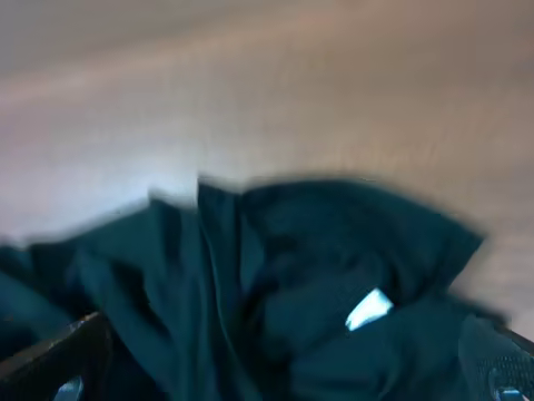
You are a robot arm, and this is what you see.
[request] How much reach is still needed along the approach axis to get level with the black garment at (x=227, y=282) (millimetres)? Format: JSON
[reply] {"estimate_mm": 146}
